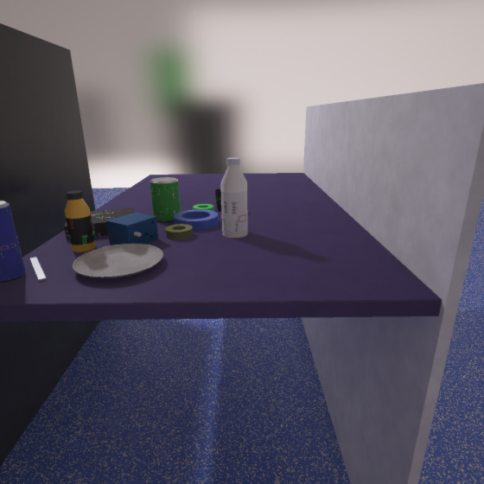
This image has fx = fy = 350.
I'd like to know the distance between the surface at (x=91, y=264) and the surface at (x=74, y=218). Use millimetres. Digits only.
116
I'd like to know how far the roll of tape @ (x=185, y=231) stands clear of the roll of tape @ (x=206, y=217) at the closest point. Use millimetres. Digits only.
11
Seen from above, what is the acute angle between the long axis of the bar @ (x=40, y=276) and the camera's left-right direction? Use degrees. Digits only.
54
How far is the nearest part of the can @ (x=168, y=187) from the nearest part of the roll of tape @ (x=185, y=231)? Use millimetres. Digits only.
85
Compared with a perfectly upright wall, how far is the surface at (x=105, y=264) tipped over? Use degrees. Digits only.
90
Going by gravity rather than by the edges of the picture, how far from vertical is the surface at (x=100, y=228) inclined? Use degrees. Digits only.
0
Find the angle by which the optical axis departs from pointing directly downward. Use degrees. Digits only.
70
